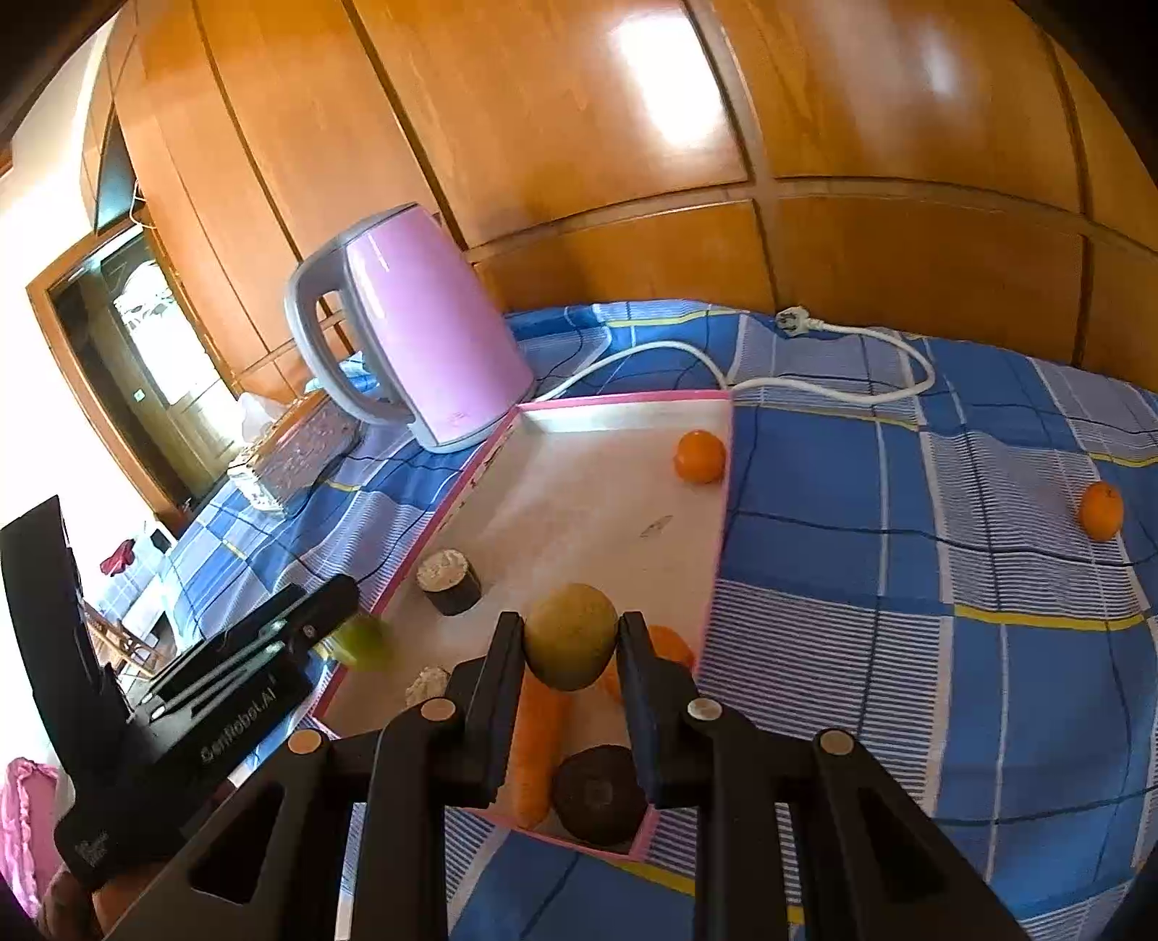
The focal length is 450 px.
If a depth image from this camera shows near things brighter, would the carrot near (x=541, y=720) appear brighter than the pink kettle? yes
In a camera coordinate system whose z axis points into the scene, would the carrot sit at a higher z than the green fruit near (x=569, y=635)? yes
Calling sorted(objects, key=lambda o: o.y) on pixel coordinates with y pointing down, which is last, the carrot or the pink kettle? the carrot
